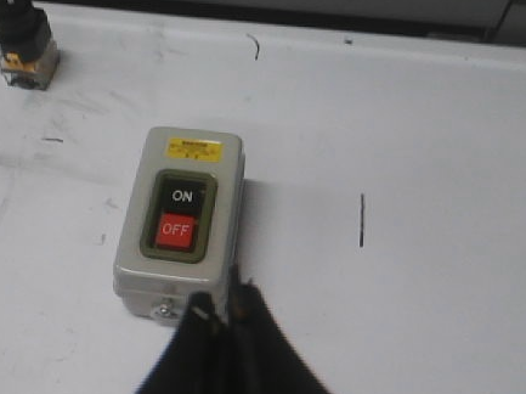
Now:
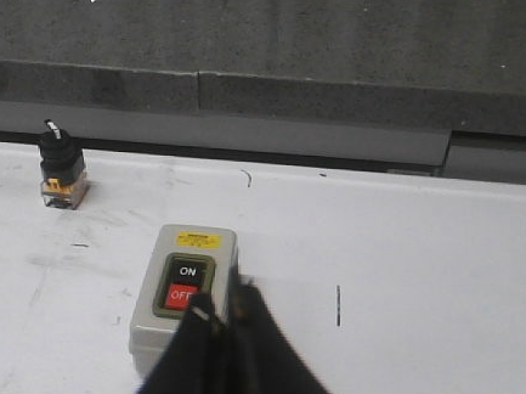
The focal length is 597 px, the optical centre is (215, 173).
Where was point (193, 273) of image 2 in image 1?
[189, 197]
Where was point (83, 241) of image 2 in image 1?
[56, 134]
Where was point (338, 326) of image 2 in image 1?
[360, 247]
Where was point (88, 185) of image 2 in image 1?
[58, 57]
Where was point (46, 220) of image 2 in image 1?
[10, 105]
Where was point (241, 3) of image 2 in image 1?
out of view
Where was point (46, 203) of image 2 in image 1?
[9, 82]
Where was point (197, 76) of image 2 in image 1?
out of view
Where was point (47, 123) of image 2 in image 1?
out of view
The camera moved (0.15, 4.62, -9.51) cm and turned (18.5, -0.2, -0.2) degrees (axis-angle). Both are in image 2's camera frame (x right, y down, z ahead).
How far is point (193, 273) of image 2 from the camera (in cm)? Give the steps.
Same point in image 1: (189, 197)
Lens distortion: small
Corrected for the turn = (189, 197) rotated by (-18.5, 0.2, 0.2) degrees = (189, 400)
Parallax in y = 400 - 273 = 127 px
Pixels from centre = 400 - 173 = 227 px
Depth = (focal length * move down - pixels from centre * move ahead) / parallax = (597 * 4.62 - 227 * (-9.51)) / 127 = (2758.14 - (-2158.77)) / 127 = 4916.91 / 127 = 38.7 cm
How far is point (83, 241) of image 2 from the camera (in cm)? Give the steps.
Same point in image 1: (56, 134)
Lens distortion: small
Corrected for the turn = (56, 134) rotated by (-18.5, 0.2, 0.2) degrees = (53, 330)
Parallax in y = 330 - 241 = 89 px
Pixels from centre = 330 - 173 = 157 px
Depth = (focal length * move down - pixels from centre * move ahead) / parallax = (597 * 4.62 - 157 * (-9.51)) / 89 = (2758.14 - (-1493.07)) / 89 = 4251.21 / 89 = 47.8 cm
